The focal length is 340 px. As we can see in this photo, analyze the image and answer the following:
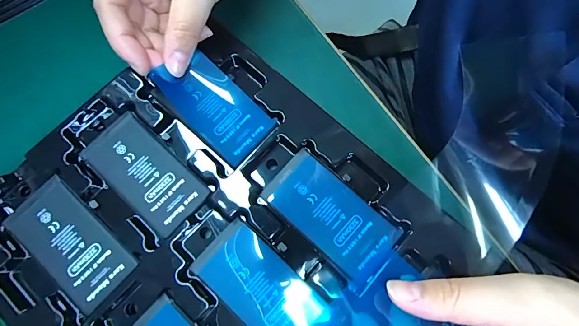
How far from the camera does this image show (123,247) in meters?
0.216

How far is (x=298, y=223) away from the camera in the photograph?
0.220 meters

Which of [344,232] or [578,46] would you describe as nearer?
[578,46]

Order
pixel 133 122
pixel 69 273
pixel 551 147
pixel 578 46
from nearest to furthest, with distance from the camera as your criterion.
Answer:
1. pixel 578 46
2. pixel 551 147
3. pixel 69 273
4. pixel 133 122

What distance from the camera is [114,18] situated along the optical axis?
19.5 centimetres

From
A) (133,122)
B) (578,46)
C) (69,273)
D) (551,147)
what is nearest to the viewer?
(578,46)

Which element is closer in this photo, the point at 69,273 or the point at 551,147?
the point at 551,147

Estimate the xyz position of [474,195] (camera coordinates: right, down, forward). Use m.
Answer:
(0.124, 0.022, 0.227)

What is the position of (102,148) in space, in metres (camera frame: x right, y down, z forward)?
(-0.128, -0.010, 0.233)

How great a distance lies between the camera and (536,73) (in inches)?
7.26

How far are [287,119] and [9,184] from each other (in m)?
0.190

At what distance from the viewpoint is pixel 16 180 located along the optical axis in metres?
0.229

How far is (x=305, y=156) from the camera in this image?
23.0cm

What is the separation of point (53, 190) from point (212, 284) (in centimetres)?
12.2

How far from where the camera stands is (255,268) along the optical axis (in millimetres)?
212

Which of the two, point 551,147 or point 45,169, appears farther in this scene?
point 45,169

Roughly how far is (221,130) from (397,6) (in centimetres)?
70.2

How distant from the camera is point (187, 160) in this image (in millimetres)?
230

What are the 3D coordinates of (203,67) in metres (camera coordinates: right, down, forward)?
(-0.058, -0.065, 0.230)

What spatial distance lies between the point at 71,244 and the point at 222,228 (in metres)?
0.095

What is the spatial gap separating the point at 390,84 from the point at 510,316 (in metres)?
0.263

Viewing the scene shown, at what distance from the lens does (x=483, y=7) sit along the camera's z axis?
19.5 centimetres

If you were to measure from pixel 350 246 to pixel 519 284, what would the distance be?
0.294ft
